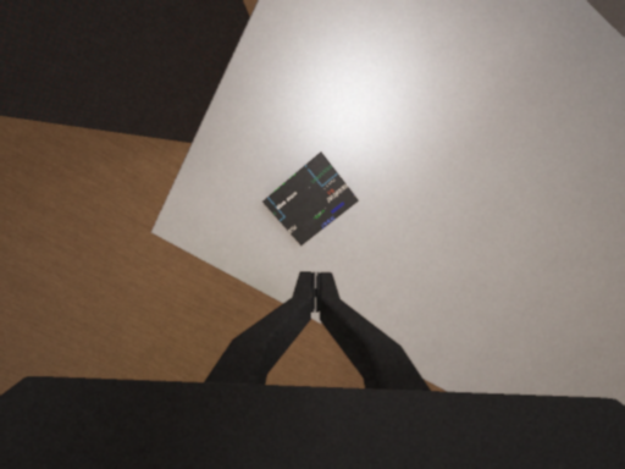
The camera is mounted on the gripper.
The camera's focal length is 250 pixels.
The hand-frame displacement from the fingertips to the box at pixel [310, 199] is 6 mm left, 17 mm up and 187 mm forward.
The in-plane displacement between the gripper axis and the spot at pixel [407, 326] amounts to 152 mm right and 198 mm down.
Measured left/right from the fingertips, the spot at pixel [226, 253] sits 132 mm left.
